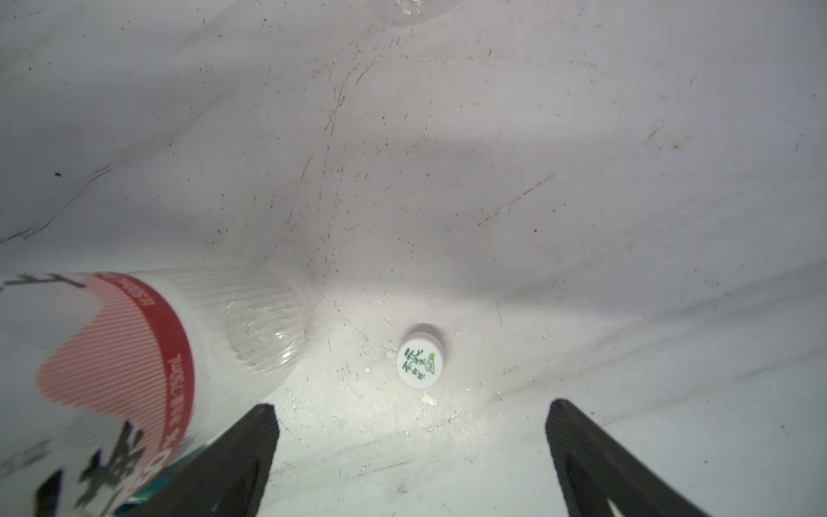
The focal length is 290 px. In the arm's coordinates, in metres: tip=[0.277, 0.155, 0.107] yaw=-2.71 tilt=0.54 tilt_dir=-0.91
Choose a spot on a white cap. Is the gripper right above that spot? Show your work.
White cap: pixel (420, 363)
Going straight down, the gripper lands at: (429, 351)
Gap right in the picture ≈ -0.005 m
Gap up in the picture ≈ -0.008 m
Picture right, in the arm's axes = (cos(yaw), sin(yaw)) = (cos(-2.71), sin(-2.71)) = (-0.908, -0.418)
Picture up, in the arm's axes = (-sin(yaw), cos(yaw)) = (0.418, -0.908)
Move = gap right × picture right + gap up × picture up = -0.005 × (-0.908, -0.418) + (-0.008) × (0.418, -0.908) = (0.001, 0.009) m
Target = tip + move = (0.277, 0.155) + (0.001, 0.009) = (0.278, 0.164) m
Distance to move = √(0.001² + 0.009²) = 0.009 m
Lined up (within 0.02 m)? 0.009 < 0.02, so yes
